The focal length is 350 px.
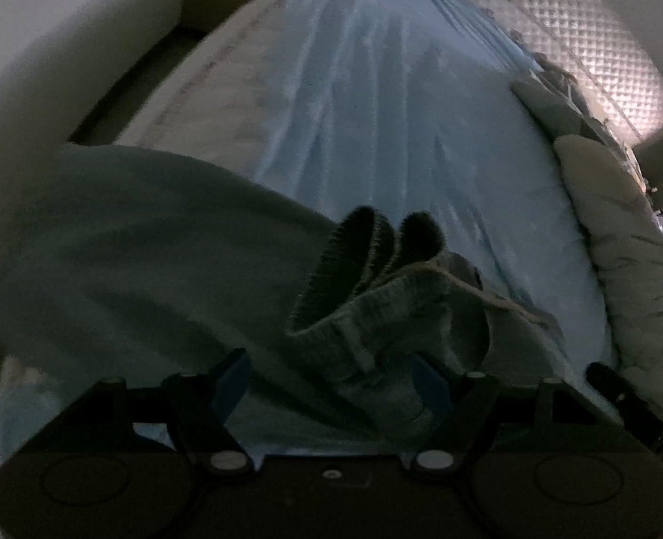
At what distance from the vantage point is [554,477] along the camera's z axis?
0.154ft

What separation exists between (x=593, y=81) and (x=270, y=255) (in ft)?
5.588

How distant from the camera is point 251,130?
1.220 feet

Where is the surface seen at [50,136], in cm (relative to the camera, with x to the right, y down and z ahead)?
(-70.5, -34.1, 63.4)

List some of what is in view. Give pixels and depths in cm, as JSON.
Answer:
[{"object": "grey-green sweatshirt", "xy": [145, 258], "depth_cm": 24.6}, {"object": "pale blue sheet", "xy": [370, 141], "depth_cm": 44.1}, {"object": "grey-green quilted comforter", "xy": [624, 244], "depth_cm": 55.9}]

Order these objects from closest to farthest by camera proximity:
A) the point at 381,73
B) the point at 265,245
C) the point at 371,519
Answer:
the point at 371,519 < the point at 265,245 < the point at 381,73

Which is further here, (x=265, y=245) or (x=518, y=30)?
(x=518, y=30)

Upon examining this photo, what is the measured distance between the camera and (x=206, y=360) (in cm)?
24.0

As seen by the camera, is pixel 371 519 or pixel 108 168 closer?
pixel 371 519

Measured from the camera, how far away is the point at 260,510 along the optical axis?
0.047 metres

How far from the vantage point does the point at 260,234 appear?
299 millimetres

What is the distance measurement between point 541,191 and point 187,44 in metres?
1.291

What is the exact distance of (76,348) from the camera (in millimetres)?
198

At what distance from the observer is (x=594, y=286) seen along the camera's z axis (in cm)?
60.9

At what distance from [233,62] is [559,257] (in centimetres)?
64.1

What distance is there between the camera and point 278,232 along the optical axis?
305 mm

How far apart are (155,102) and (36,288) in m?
0.269

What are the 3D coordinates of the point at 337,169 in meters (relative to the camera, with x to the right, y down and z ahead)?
(0.008, -0.116, 0.401)
